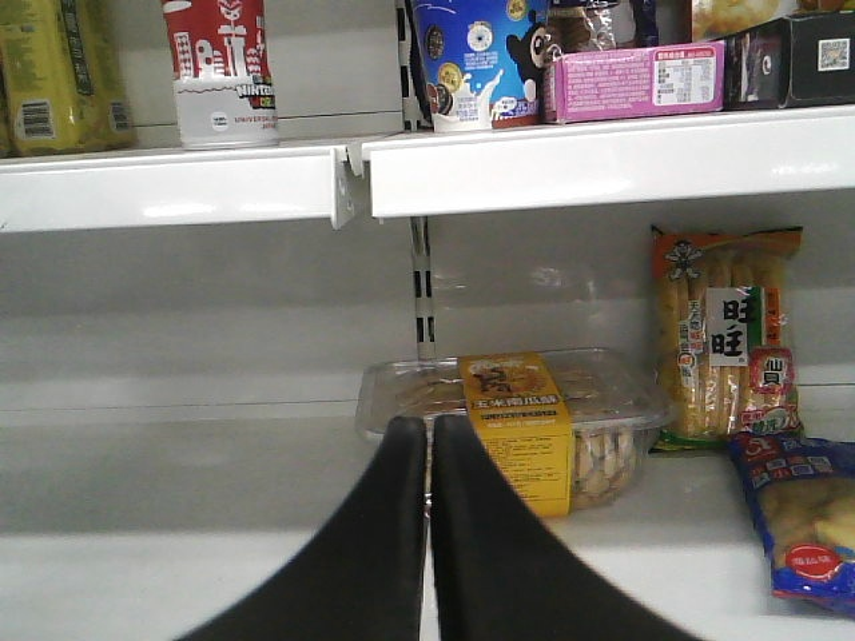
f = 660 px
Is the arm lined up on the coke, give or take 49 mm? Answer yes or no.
no
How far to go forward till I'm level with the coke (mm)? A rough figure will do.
254 mm
